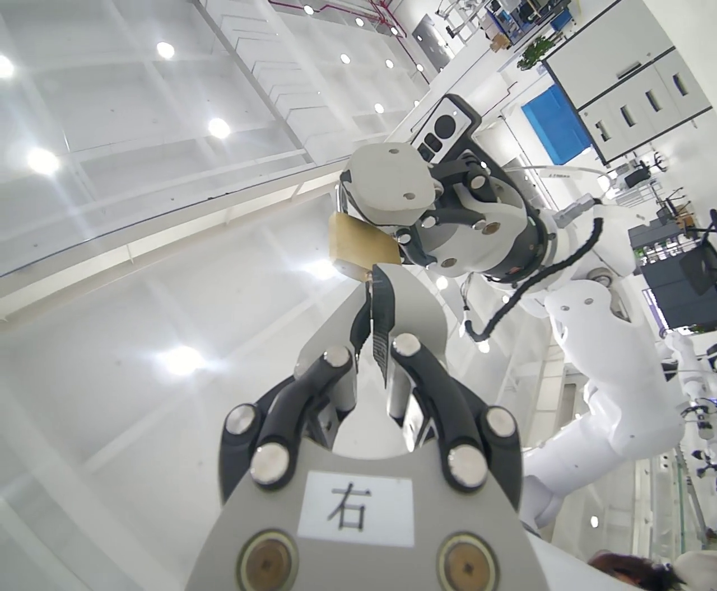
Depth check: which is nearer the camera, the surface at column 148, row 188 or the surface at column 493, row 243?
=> The closer one is the surface at column 493, row 243.
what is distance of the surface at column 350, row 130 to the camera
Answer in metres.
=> Depth: 4.28 m.
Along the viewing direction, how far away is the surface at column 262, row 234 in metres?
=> It's 3.25 m away.
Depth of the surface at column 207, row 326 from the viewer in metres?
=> It's 2.50 m away.
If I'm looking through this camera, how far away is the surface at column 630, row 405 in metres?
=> Depth: 0.28 m.
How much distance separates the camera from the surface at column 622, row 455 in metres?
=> Looks like 0.32 m.
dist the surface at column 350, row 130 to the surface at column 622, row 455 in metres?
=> They're about 4.78 m apart.
